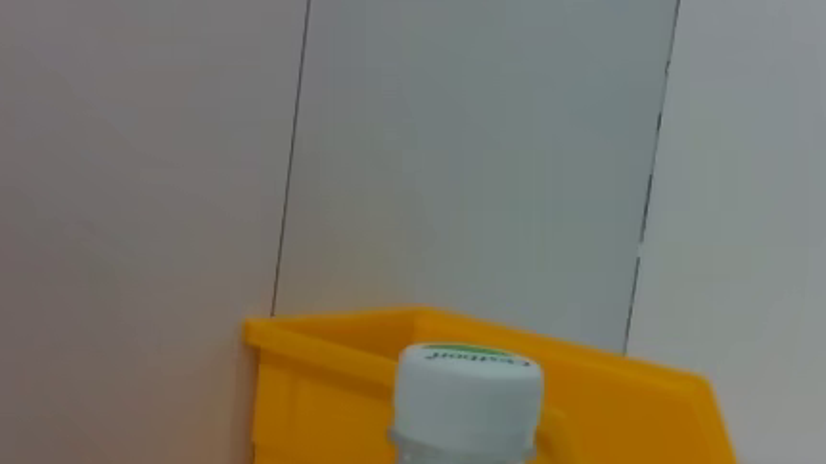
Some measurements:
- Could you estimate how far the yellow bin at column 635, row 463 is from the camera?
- 589 mm
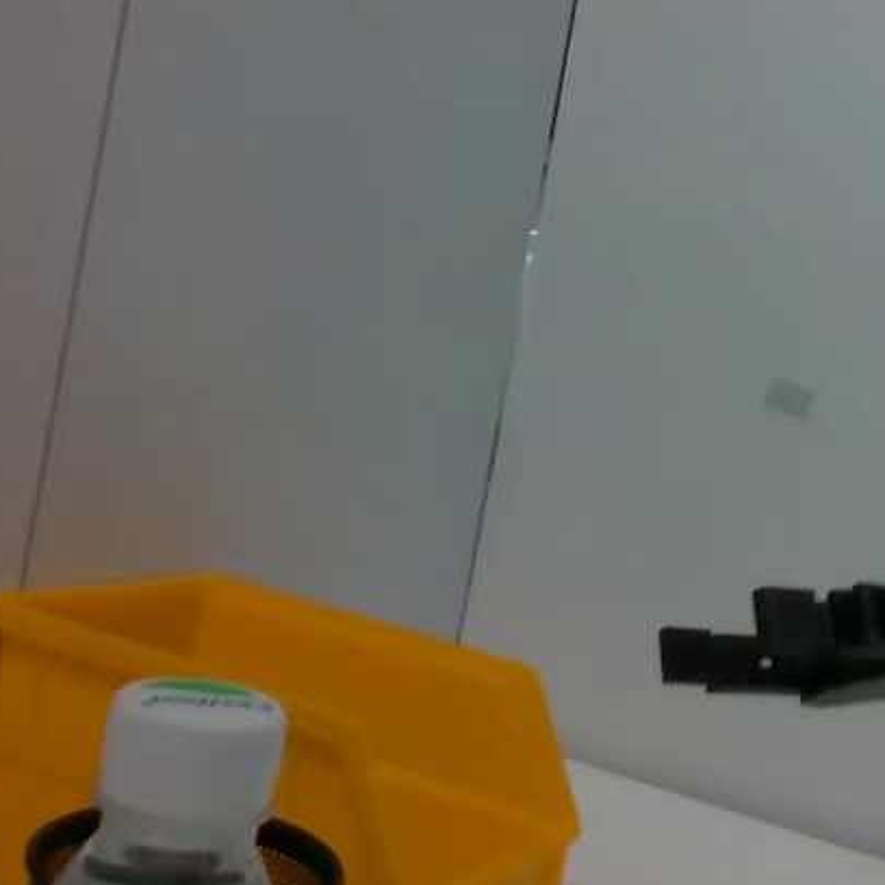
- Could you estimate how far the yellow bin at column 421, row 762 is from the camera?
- 592 mm
